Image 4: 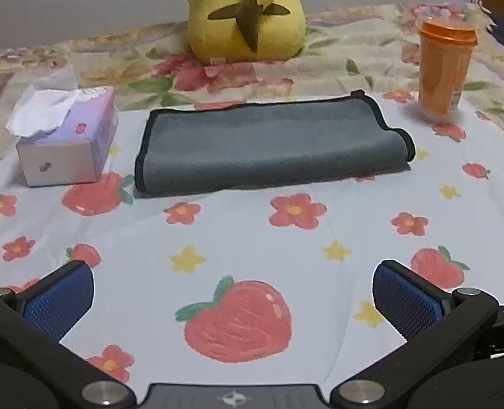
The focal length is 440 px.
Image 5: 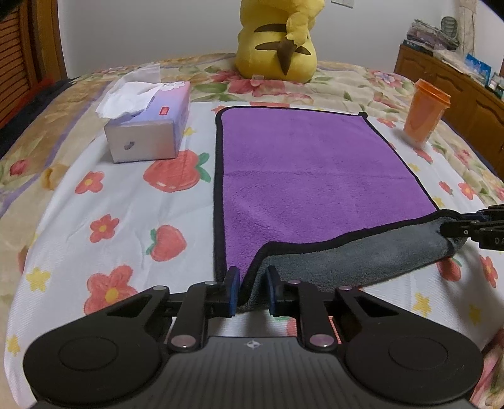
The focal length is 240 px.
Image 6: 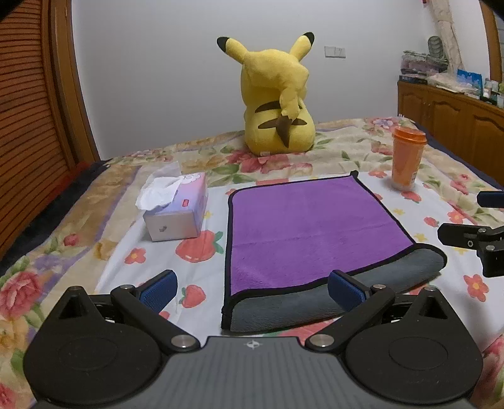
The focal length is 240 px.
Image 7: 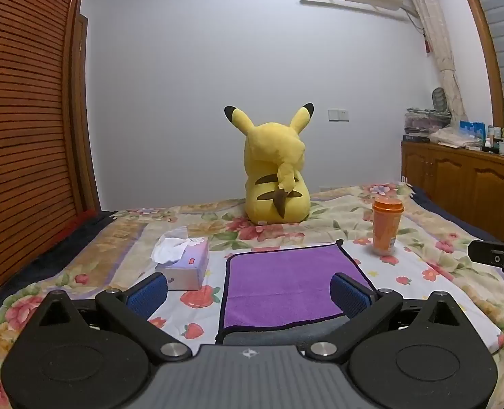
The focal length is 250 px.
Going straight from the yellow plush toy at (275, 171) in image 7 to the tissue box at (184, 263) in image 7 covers 48.6 cm.
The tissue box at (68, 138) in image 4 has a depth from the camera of 42.6 cm.
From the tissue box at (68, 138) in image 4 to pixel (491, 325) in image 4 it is 43.0 cm.
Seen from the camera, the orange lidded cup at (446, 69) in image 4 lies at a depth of 50.1 cm.
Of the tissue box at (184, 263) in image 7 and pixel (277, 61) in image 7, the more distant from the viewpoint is pixel (277, 61) in image 7.
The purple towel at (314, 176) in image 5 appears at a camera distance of 26.4 cm.
